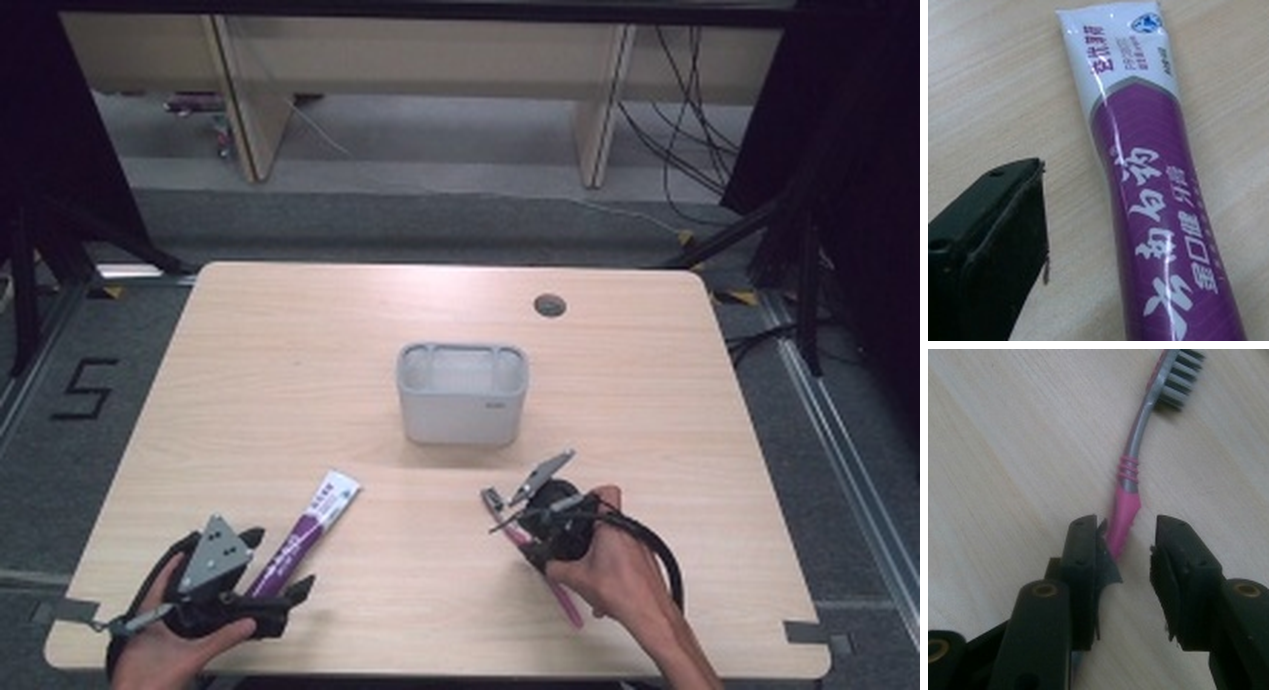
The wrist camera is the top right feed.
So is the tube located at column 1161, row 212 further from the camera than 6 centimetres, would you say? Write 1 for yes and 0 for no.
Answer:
1
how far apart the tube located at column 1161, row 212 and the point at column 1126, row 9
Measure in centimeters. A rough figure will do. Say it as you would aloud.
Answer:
eleven centimetres
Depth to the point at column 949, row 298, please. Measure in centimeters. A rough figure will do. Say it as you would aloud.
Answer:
seven centimetres
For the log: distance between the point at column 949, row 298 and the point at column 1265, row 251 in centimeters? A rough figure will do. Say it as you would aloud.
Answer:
ten centimetres
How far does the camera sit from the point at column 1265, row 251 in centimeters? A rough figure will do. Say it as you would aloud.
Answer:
thirteen centimetres
